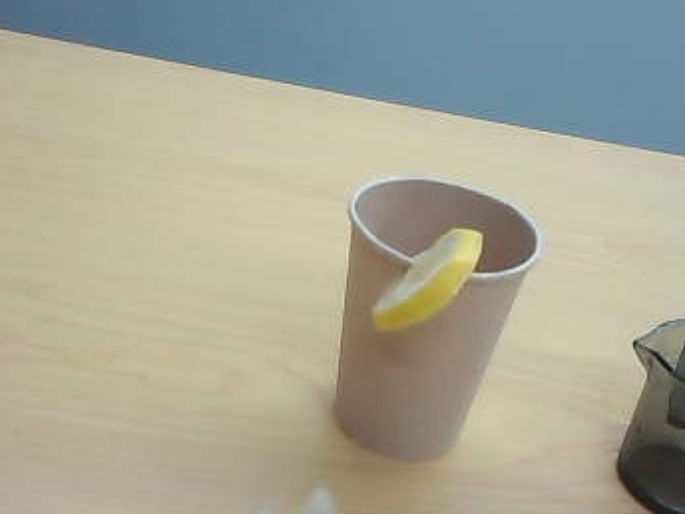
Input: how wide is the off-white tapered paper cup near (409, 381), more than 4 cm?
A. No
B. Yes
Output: B. Yes
